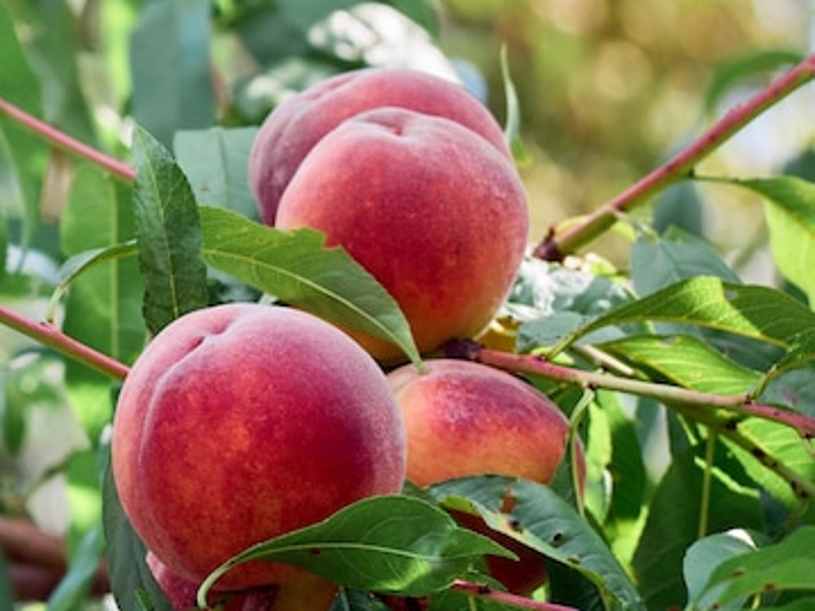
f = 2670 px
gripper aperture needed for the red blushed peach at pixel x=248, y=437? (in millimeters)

~68mm.

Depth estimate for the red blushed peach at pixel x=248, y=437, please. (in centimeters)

~62.2cm.

